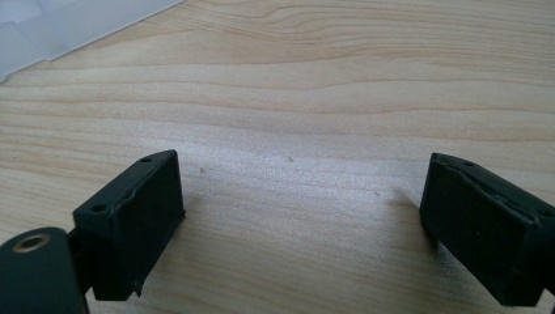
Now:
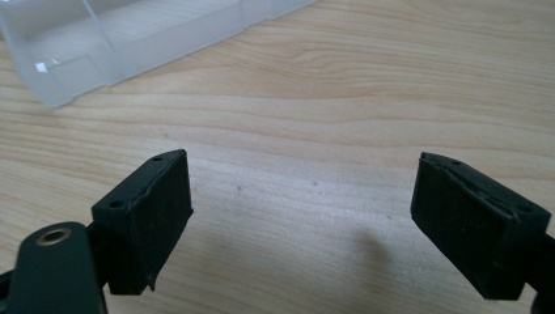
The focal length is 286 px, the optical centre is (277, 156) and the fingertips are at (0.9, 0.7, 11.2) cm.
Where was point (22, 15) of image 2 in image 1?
out of view
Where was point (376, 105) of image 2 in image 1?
[360, 66]
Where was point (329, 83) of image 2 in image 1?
[306, 43]
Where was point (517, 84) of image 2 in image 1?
[523, 34]
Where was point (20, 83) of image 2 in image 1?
out of view
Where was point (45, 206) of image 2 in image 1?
out of view
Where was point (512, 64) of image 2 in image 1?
[517, 11]
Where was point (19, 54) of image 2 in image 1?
out of view
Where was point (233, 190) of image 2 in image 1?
[195, 173]
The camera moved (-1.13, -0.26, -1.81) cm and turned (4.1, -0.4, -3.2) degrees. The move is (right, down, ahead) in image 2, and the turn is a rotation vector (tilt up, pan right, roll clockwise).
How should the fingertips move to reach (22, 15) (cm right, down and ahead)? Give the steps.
Match in image 1: out of view, so can't triangulate
Estimated depth ≈ 16.9 cm
Right of the camera = (x - centre x) × depth / focal length = (22 - 277) × 16.9 / 286 = -15.1 cm
Down from the camera = (y - centre y) × depth / focal length = (15 - 156) × 16.9 / 286 = -8.3 cm
Offset = (right, down, depth) - fingertips = (-15.1, -8.3, 16.9) - (0.9, 0.7, 11.2) = (-16.0, -9.0, 5.7) cm
Between the fingers? no
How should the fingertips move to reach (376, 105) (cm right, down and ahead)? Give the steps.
Match in image 1: (360, 66)
Lens distortion: small
Without the rotation = (360, 66) rotated by (-4.1, 0.4, 3.2) degrees = (365, 93)
Shift in y = 93 - 105 = -12 px
Pixels from centre = 93 - 156 = -63 px
Depth = (focal length × move down - pixels from centre × move ahead) / shift = (286 × (-0.26) - (-63) × (-1.81)) / (-12) = (-74.36 - 114.03) / (-12) = -188.39 / (-12) = 15.7 cm
Right of the camera = (x - centre x) × depth / focal length = (376 - 277) × 15.7 / 286 = 5.4 cm
Down from the camera = (y - centre y) × depth / focal length = (105 - 156) × 15.7 / 286 = -2.8 cm
Offset = (right, down, depth) - fingertips = (5.4, -2.8, 15.7) - (0.9, 0.7, 11.2) = (4.5, -3.5, 4.5) cm
Between the fingers? no
